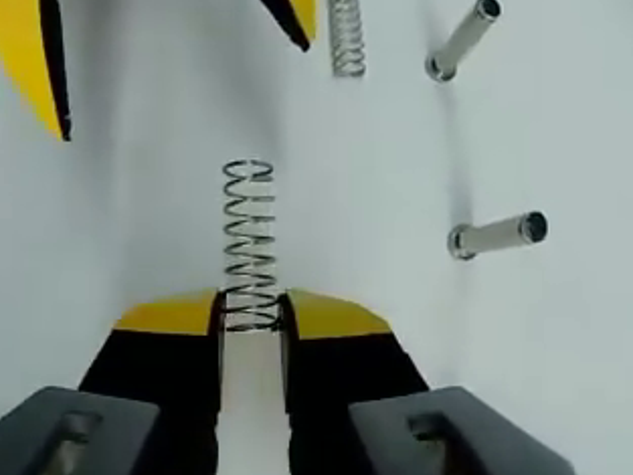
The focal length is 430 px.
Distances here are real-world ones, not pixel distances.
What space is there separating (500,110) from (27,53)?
23.0 centimetres

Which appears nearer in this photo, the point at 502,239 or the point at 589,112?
the point at 502,239

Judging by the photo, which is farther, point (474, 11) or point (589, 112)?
point (589, 112)

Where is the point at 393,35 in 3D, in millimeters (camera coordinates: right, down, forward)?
(46, -109, 218)

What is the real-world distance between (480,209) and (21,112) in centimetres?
24.1

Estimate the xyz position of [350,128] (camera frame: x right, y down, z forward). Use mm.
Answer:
(17, -52, 204)

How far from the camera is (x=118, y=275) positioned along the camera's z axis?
17.4 cm

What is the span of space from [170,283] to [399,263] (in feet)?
0.335

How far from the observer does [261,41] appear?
203 mm

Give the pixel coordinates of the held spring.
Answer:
(249, 233)

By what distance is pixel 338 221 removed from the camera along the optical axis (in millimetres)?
196

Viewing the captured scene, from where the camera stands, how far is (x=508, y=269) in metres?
0.209

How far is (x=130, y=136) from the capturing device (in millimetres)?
184

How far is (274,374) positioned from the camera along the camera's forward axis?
0.593 ft

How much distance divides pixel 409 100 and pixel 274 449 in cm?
18.1

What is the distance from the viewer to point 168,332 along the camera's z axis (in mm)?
95

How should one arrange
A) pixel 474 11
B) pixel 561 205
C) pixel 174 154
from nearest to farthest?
pixel 474 11 < pixel 174 154 < pixel 561 205

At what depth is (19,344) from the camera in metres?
0.159
